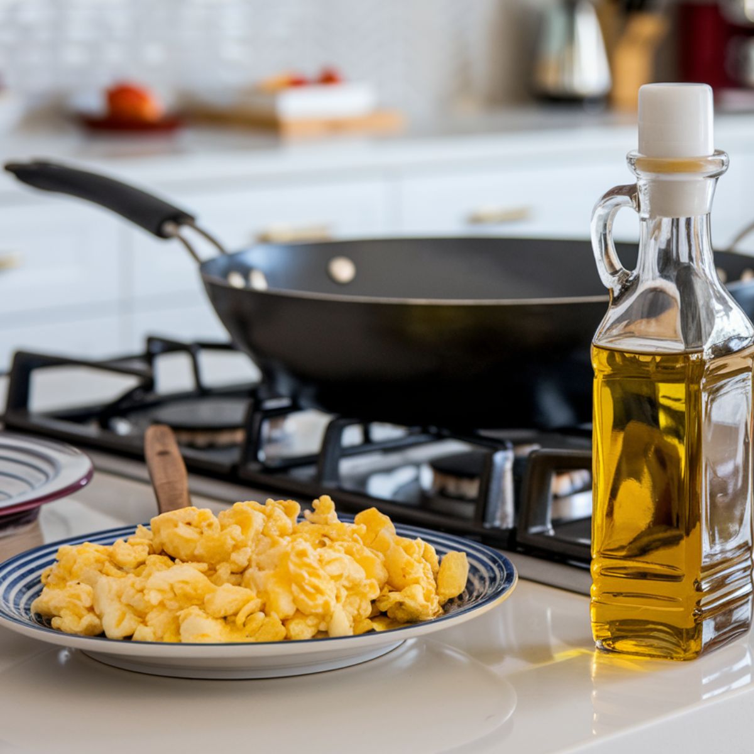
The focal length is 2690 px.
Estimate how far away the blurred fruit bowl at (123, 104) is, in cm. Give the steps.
Opposite edges: (79, 116), (179, 118)
Real size ~ 15.7 cm
Apparent size = sqrt((179 - 79)**2 + (118 - 116)**2) = 100 px
Distance = focal length * real size / apparent size = 2690 * 15.7 / 100 = 422.3 cm
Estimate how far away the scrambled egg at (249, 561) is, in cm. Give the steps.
Opposite edges: (32, 602), (469, 566)
Real size ~ 17.9 cm
Apparent size = sqrt((469 - 32)**2 + (602 - 566)**2) = 438 px
Distance = focal length * real size / apparent size = 2690 * 17.9 / 438 = 109.9 cm
